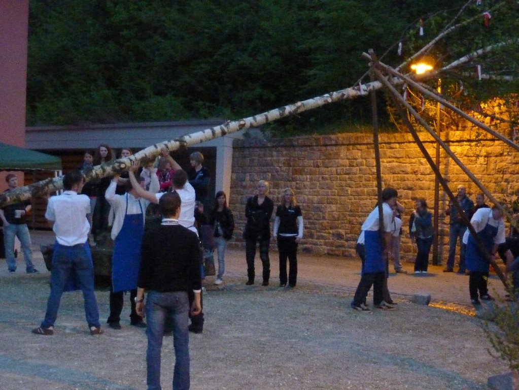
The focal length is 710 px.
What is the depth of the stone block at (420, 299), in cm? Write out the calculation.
Edge pixels: (411, 298), (431, 300)
Real span ≈ 30.8 cm
Span in the image = sqrt((431 - 411)^2 + (300 - 298)^2) = 20 px
Depth = focal length * real span / span in the image = 710 * 30.8 / 20 = 1093.4 cm
